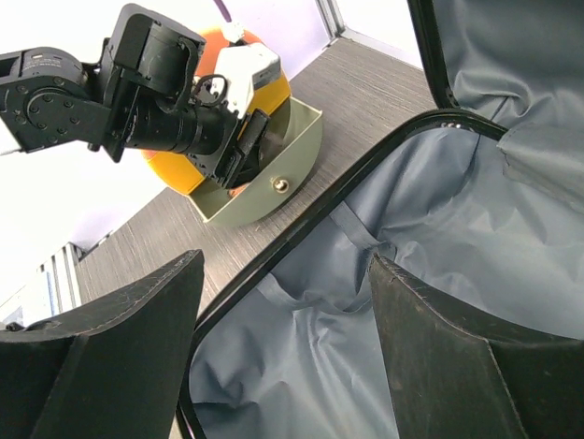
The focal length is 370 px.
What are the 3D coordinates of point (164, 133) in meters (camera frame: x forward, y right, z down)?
(0.345, -0.121, -0.082)

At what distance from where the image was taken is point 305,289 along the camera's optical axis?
42.8 centimetres

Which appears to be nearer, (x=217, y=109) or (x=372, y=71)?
(x=217, y=109)

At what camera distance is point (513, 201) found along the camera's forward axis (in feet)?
1.27

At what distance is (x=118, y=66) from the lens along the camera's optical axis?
0.30 m

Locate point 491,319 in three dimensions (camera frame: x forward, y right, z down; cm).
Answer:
(8.4, 4.6, 2.3)

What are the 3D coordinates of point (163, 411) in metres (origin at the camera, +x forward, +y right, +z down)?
(0.107, -0.038, 0.056)

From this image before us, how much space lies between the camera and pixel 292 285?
414 millimetres

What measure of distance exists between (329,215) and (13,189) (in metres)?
0.60

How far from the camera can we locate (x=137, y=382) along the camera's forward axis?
89mm

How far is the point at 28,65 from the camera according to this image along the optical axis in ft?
0.93

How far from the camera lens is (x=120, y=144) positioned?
328mm

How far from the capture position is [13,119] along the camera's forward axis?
0.907 ft

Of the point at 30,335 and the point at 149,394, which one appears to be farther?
the point at 149,394

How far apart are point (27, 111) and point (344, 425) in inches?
15.57

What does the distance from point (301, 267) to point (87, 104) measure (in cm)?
25.8

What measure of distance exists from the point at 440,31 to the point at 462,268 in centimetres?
24.8

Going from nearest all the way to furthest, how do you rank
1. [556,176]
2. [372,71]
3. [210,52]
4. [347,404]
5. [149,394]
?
[149,394]
[556,176]
[347,404]
[210,52]
[372,71]

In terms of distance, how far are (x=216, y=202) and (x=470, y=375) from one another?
48.9cm

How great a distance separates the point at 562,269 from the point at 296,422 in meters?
0.31

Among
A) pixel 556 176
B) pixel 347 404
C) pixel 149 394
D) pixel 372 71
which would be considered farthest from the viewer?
pixel 372 71

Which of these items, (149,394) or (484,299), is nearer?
(149,394)

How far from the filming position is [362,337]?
397 mm
